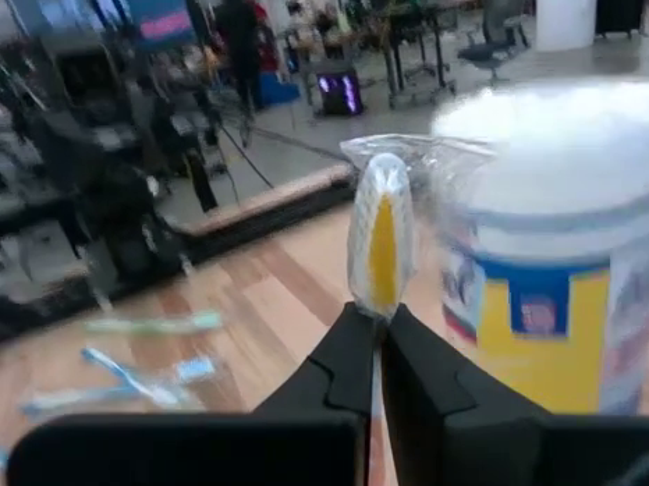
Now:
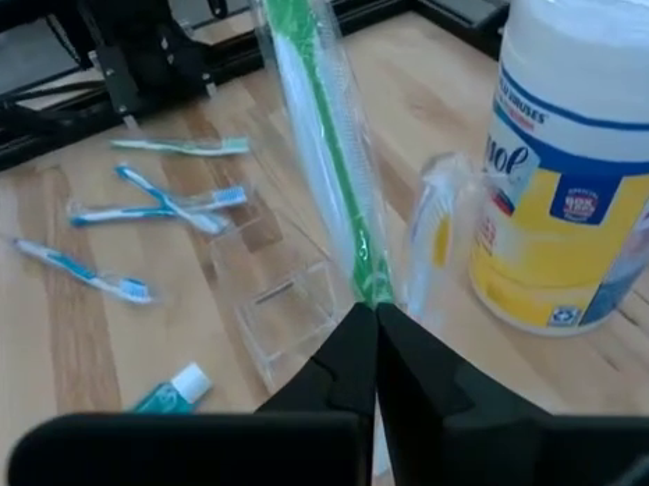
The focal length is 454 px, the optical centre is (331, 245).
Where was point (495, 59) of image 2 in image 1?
hidden
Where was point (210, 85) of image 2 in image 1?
[187, 263]
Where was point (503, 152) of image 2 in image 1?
[452, 278]
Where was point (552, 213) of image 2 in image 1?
[514, 329]
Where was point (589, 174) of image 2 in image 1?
[536, 278]
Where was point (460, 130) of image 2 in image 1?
[429, 285]
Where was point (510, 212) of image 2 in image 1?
[474, 340]
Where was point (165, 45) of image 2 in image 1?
[146, 232]
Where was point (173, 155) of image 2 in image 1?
[143, 333]
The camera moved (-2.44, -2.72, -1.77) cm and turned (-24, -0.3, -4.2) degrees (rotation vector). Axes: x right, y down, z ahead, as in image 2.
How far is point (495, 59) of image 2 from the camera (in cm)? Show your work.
In image 1: hidden, so can't triangulate
Estimated depth ≈ 53.5 cm
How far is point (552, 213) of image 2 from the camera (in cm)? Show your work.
In image 1: (514, 329)
Lens distortion: small
With the camera's turn undone = (514, 329) rotated by (24, 0.3, 4.2) degrees = (518, 150)
Parallax in y = 150 - 213 = -63 px
Pixels from centre = 150 - 245 = -95 px
Depth = (focal length × move down - pixels from centre × move ahead) / parallax = (454 × (-2.72) - (-95) × (-1.77)) / (-63) = (-1234.88 - 168.15) / (-63) = -1403.03 / (-63) = 22.3 cm
